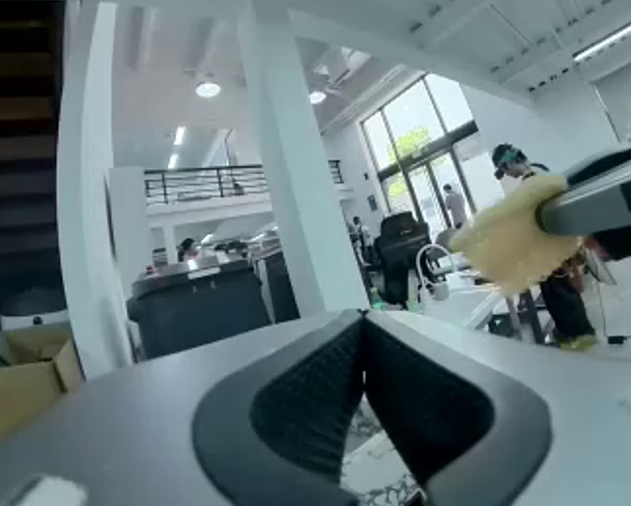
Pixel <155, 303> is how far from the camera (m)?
Approximately 1.15 m.

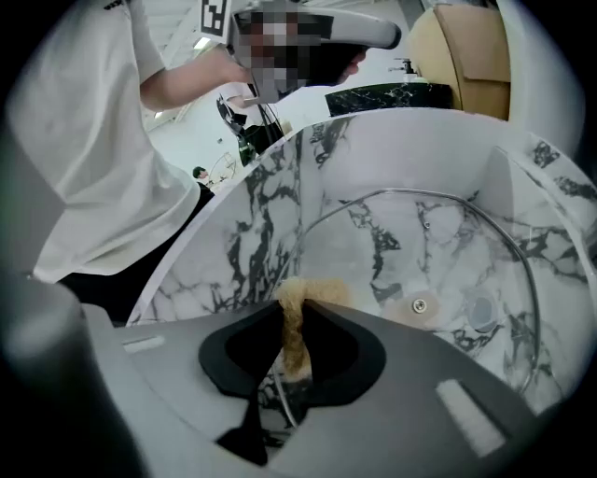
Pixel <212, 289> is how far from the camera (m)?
Approximately 0.09 m.

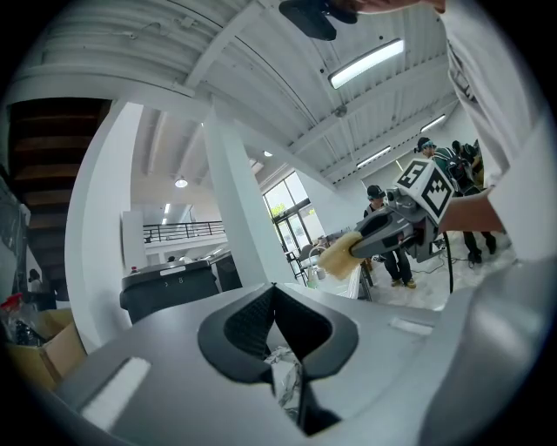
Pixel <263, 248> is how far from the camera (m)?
Approximately 0.68 m.

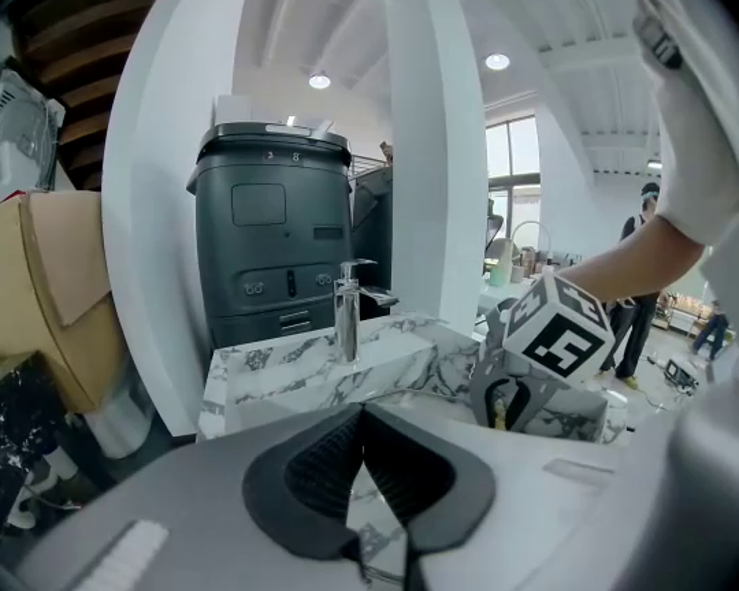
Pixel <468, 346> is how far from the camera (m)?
Approximately 0.37 m.

